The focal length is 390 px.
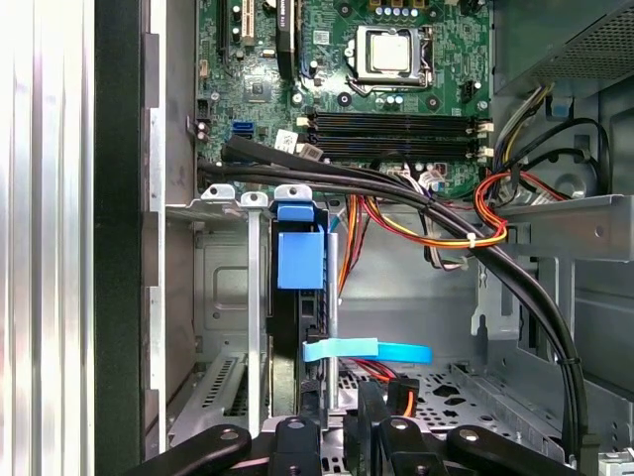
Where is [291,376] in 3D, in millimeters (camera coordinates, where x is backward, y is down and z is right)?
(-186, 63, -12)

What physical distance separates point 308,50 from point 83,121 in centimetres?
19.7

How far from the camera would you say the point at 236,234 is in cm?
33.0

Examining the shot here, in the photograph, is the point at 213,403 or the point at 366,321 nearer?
the point at 213,403

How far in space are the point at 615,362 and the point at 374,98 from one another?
25.9cm

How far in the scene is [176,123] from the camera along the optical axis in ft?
0.87

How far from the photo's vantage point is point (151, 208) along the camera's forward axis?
0.17 metres

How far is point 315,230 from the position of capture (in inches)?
7.60

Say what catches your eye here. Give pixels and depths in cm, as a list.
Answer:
- green motherboard (327, 89): 32.1 cm
- processor (385, 52): 31.9 cm

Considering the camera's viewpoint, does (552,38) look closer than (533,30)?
Yes

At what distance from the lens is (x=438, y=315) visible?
34.6 centimetres

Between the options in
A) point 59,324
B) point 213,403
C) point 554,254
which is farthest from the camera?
point 59,324

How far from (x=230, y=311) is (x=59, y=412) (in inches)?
6.39

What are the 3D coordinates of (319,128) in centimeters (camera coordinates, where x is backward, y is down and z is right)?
(-31.3, -9.1, 0.2)

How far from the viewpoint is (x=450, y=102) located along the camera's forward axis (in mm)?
329

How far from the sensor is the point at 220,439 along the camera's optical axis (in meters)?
0.10

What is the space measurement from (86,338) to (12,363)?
62 millimetres

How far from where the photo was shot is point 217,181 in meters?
0.30
